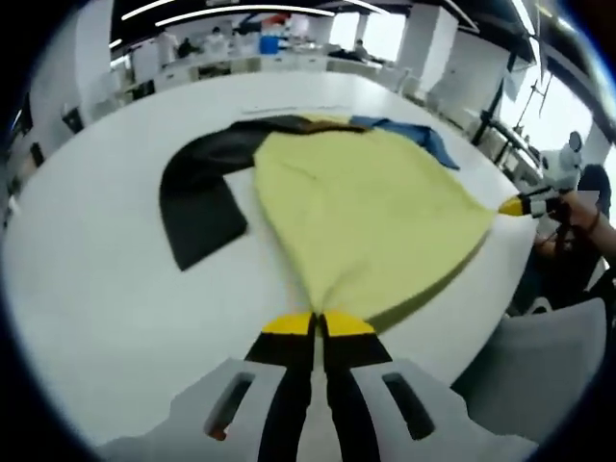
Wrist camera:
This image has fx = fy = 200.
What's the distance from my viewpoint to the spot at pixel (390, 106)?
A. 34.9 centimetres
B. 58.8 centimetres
B. 58.8 centimetres
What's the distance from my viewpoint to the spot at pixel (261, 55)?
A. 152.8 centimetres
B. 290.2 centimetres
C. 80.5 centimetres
A. 152.8 centimetres
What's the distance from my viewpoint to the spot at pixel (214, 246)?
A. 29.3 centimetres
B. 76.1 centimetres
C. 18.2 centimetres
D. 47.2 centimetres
C. 18.2 centimetres
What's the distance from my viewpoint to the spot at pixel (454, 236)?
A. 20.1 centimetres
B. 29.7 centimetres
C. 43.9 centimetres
A. 20.1 centimetres
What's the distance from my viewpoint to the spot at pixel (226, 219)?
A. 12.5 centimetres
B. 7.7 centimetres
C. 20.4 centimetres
C. 20.4 centimetres
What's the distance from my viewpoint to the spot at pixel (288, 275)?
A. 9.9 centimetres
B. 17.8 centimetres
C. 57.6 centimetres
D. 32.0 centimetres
B. 17.8 centimetres
